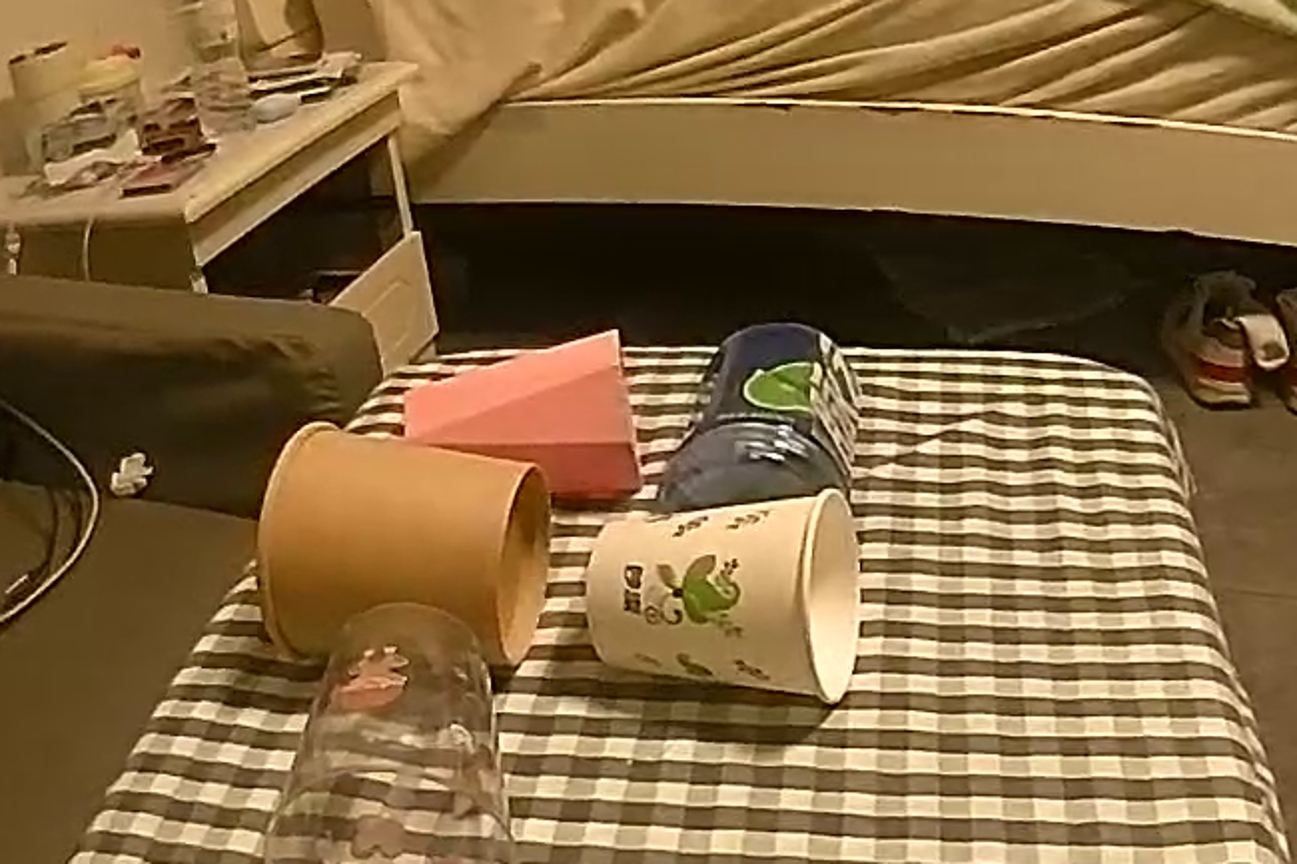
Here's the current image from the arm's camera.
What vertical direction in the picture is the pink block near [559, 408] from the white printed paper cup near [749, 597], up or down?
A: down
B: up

B: up

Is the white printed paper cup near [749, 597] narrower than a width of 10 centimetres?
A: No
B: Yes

B: Yes

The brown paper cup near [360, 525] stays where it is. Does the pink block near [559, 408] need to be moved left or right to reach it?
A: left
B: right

A: left

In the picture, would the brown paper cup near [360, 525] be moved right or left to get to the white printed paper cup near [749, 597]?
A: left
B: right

B: right

